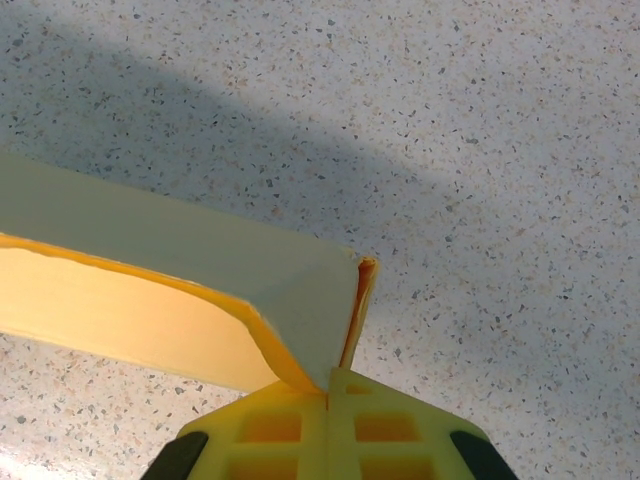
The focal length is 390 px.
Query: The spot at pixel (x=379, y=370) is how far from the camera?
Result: Around 20.1 cm.
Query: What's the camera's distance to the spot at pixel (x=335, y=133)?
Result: Around 21.9 cm.
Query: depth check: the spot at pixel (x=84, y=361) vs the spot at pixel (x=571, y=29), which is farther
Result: The spot at pixel (x=571, y=29).
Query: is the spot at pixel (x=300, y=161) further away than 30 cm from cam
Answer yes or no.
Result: No.
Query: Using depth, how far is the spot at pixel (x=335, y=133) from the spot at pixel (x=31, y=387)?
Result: Around 19.7 cm.
